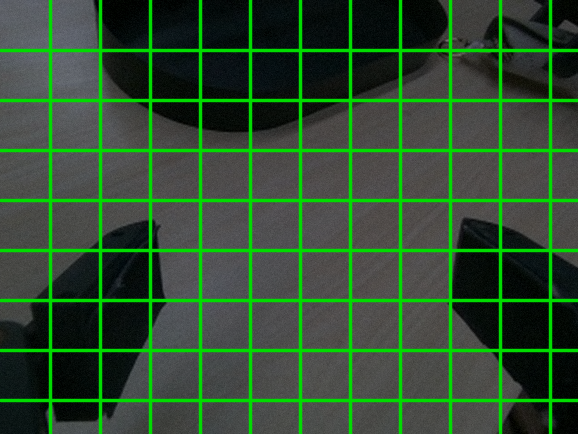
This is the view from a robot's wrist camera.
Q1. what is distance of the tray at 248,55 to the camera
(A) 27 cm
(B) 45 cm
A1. (A)

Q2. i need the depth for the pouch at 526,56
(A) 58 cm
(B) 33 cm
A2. (B)

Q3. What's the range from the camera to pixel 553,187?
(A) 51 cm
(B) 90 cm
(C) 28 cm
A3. (C)

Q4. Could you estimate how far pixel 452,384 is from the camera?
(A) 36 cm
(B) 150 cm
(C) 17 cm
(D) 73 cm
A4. (C)

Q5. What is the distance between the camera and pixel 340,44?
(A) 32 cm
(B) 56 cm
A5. (A)

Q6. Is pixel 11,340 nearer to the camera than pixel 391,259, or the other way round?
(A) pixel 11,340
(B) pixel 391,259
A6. (A)

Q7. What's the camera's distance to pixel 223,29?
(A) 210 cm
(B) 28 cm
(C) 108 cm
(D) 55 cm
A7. (B)

